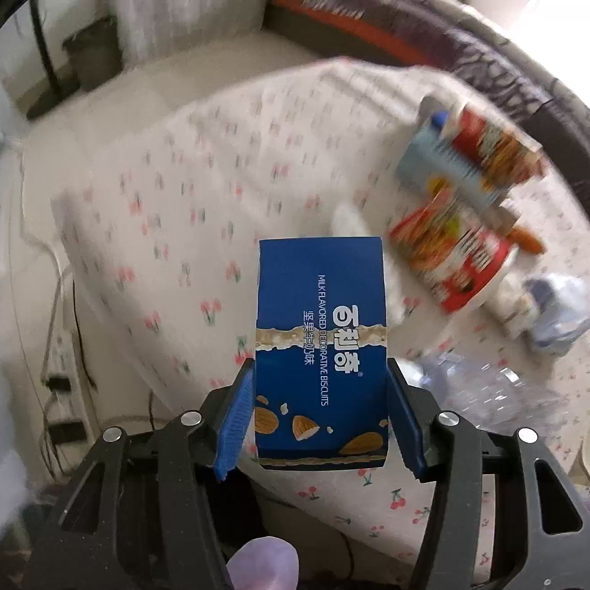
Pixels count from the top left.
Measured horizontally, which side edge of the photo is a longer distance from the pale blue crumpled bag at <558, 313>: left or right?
left
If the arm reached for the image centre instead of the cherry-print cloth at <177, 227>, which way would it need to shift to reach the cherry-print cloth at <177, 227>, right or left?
left
